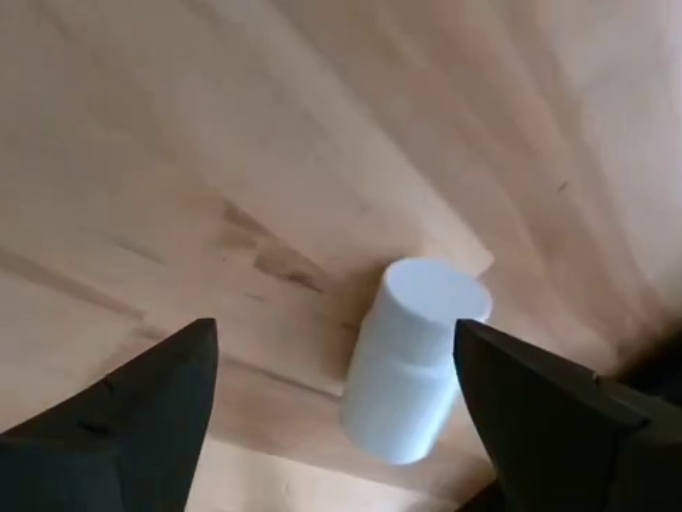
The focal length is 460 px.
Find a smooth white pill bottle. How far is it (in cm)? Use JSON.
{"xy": [414, 361], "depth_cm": 14.2}
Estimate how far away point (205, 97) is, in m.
0.11
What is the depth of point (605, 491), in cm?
6.2
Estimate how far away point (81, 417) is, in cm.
6.2
